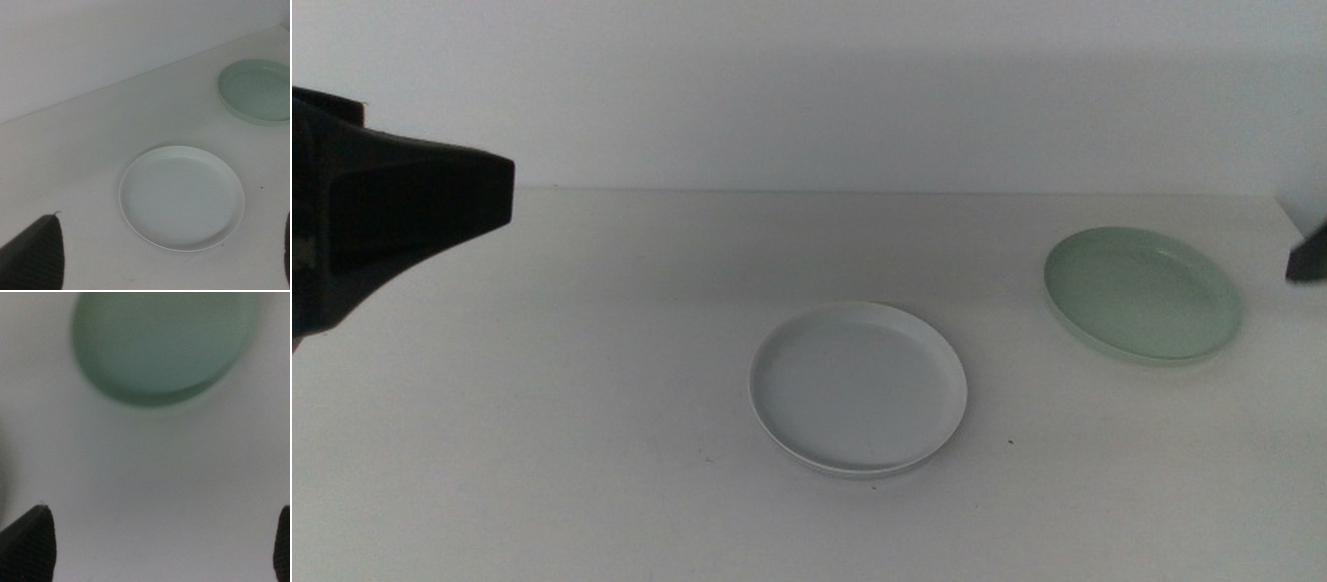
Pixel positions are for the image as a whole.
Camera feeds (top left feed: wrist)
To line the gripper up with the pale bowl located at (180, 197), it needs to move 2.4 centimeters right.
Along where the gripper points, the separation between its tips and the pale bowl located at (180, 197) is 39.0 centimeters.
